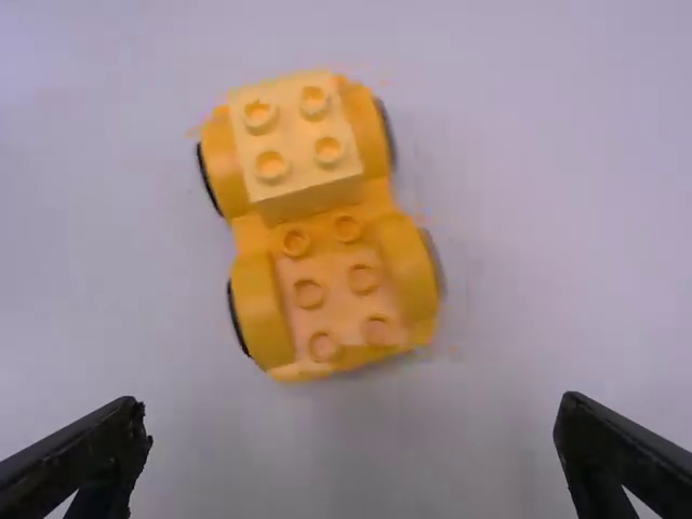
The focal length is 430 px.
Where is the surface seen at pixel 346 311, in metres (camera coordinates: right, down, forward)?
(0.000, 0.014, 0.124)

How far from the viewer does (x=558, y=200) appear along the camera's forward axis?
0.512 ft

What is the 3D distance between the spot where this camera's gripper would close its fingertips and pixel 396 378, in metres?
0.048

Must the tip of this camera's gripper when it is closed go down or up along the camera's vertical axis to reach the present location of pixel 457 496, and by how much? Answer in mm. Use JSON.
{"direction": "down", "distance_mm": 37}

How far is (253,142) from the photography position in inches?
4.75

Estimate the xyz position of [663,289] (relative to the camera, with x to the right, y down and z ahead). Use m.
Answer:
(0.111, 0.009, 0.147)

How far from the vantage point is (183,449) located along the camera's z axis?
13.6cm

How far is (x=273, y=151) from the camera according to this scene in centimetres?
11.9

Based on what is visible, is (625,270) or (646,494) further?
(625,270)

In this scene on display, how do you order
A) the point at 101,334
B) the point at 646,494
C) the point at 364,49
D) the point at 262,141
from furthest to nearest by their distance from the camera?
the point at 364,49 > the point at 101,334 > the point at 262,141 > the point at 646,494

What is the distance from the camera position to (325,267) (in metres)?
0.128

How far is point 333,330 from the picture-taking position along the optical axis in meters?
0.123

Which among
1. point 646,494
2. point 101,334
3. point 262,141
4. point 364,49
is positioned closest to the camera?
point 646,494

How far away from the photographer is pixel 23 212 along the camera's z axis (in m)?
0.158

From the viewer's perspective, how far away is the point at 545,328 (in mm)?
144

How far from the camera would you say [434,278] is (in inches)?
4.75

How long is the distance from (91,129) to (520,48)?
17.7 centimetres

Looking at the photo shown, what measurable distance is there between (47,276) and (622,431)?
0.176 metres

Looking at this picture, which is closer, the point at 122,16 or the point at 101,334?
the point at 101,334

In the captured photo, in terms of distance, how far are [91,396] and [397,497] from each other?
0.346ft

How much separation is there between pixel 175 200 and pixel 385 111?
0.087m

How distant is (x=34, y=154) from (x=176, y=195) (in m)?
0.061

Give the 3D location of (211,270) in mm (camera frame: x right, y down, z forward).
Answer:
(-48, 2, 151)

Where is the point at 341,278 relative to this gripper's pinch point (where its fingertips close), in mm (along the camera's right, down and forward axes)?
(-3, -31, 32)

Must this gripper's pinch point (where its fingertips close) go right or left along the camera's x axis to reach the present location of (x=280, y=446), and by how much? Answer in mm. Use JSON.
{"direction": "left", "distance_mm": 22}

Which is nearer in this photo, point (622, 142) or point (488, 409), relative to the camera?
point (488, 409)

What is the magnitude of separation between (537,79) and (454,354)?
0.116 m
